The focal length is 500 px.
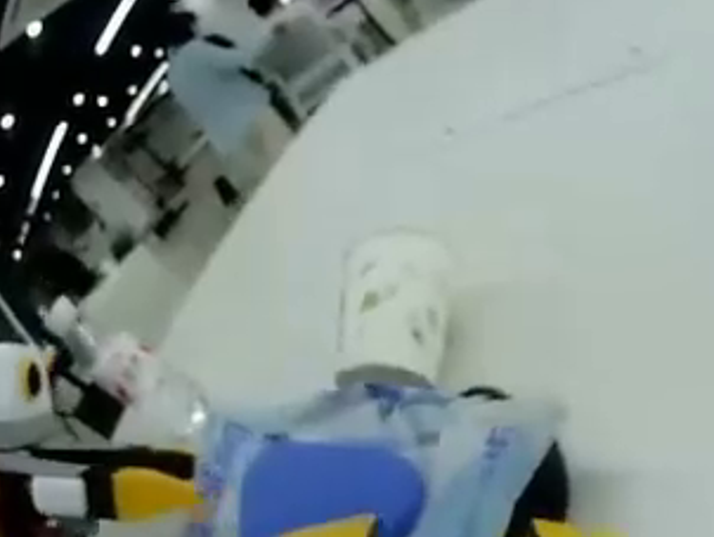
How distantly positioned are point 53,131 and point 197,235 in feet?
6.979

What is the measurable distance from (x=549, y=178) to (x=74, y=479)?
0.353 metres

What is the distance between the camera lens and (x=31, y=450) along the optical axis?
25.9cm

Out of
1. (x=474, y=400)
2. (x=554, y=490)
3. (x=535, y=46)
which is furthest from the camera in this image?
(x=535, y=46)

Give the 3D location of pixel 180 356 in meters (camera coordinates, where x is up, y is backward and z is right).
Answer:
(-0.110, -0.627, -0.235)

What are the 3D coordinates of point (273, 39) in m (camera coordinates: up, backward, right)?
(1.324, -2.685, -0.530)

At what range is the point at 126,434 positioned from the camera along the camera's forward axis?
0.606m

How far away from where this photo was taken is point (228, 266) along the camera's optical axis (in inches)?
28.89

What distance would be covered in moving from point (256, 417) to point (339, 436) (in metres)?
0.070

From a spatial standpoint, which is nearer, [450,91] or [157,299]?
[450,91]

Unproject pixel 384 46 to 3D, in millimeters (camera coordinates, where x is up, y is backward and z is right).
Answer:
(1648, -3470, 147)

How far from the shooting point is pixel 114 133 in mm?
4881

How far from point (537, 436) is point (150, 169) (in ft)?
18.173

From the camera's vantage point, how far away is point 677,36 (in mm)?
328

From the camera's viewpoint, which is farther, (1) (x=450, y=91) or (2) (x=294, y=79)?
(2) (x=294, y=79)

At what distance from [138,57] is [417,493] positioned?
5.750 m

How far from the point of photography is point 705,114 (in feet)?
0.808

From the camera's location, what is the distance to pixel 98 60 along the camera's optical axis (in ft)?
15.192

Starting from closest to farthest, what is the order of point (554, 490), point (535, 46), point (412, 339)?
1. point (554, 490)
2. point (412, 339)
3. point (535, 46)

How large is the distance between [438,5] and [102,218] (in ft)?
13.772

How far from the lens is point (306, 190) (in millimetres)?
707

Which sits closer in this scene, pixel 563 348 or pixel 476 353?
pixel 563 348

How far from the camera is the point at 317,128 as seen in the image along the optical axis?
3.189 feet
